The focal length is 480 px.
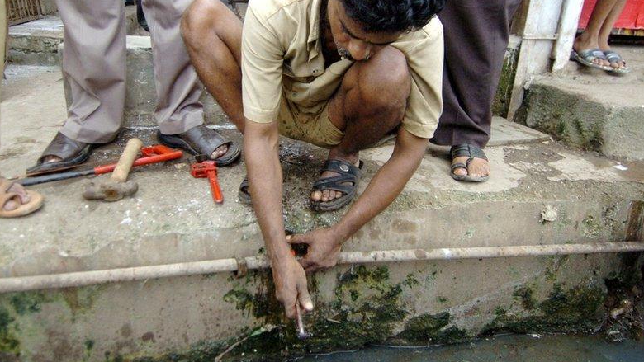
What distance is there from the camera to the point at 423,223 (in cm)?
185

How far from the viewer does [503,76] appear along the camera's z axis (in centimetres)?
280

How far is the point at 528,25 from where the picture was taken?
273 centimetres

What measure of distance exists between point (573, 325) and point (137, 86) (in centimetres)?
236

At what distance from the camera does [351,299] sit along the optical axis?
193cm

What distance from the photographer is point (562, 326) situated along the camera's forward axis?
7.44 ft

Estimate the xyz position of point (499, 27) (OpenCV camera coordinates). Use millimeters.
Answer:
(780, -676, 2119)

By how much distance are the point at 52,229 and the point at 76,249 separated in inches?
4.8

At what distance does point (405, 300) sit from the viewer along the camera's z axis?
6.58ft

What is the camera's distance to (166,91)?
2.02 m

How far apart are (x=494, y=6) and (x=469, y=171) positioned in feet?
2.38

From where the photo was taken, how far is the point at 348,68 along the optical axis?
162cm

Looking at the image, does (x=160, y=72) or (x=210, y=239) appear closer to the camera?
(x=210, y=239)

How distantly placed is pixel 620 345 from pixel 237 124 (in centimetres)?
194

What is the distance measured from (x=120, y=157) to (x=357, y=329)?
119 centimetres

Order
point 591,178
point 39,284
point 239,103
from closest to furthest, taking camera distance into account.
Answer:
1. point 39,284
2. point 239,103
3. point 591,178

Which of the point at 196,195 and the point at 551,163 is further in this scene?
the point at 551,163

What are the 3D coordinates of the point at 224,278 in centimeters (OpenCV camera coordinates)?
(-36, 36, 174)

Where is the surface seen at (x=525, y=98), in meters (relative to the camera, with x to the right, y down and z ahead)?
(1.20, -0.49, 2.87)

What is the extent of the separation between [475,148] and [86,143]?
171cm

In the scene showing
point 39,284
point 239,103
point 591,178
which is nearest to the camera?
point 39,284

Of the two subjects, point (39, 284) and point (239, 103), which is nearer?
point (39, 284)

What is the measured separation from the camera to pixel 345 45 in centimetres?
135
